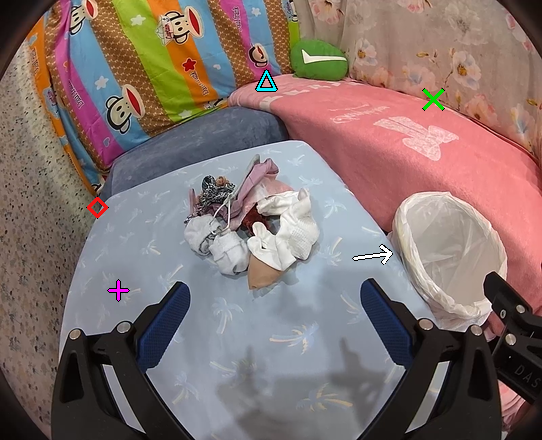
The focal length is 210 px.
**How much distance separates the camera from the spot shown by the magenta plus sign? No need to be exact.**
Roughly 0.28 m.

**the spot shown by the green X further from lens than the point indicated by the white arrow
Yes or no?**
Yes.

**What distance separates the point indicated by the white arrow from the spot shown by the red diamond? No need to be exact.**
Roughly 1.06 m.

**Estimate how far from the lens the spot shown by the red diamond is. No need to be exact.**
Roughly 0.68 m.

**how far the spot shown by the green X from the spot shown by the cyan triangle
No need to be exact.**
Roughly 0.89 m.

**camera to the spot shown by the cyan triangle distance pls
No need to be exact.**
Roughly 0.97 m.

